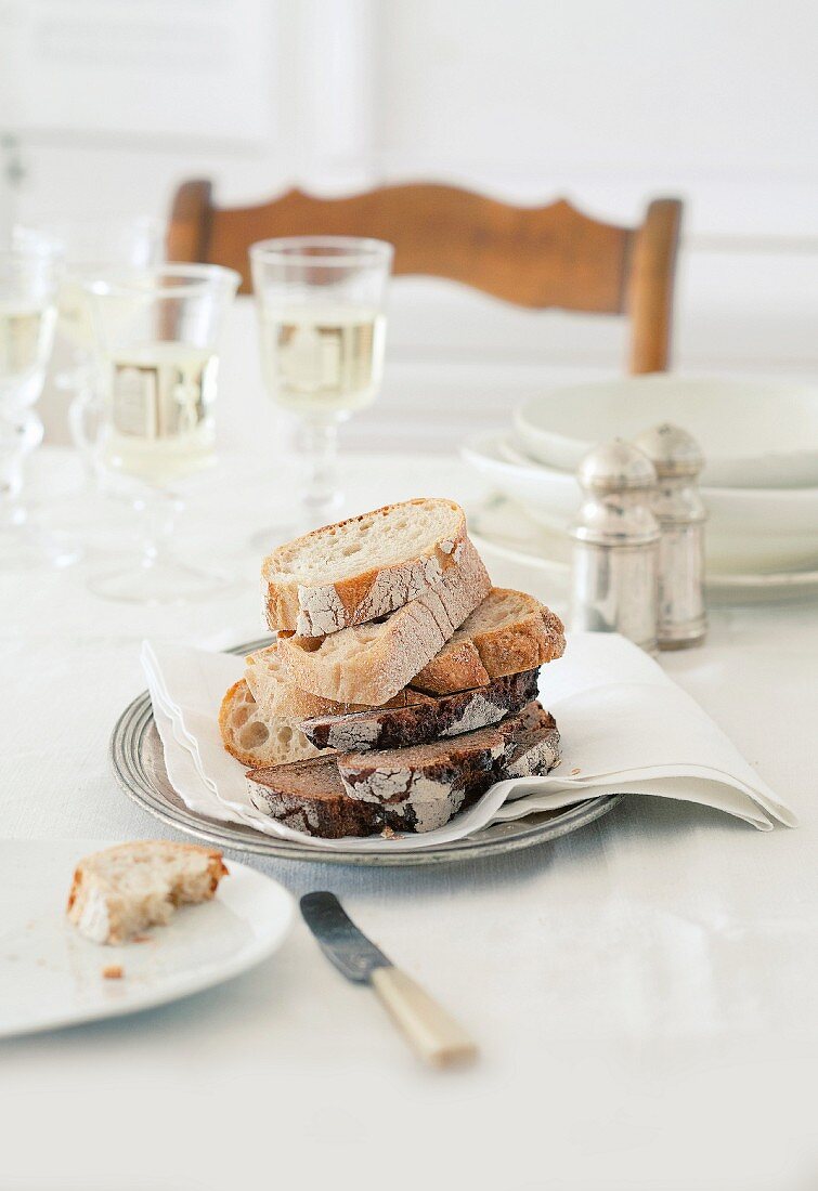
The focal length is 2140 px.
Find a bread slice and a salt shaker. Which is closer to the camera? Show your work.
Bread slice: pixel (402, 782), depth ≈ 87.5 cm
Salt shaker: pixel (677, 534), depth ≈ 116.8 cm
Depths: 87.5 < 116.8
Closer: bread slice
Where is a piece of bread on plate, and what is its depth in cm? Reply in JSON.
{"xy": [424, 717], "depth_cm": 91.7}
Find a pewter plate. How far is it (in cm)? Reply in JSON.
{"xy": [239, 837], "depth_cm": 85.3}
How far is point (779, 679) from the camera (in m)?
1.123
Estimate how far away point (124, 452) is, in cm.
129.7
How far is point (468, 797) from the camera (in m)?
0.899
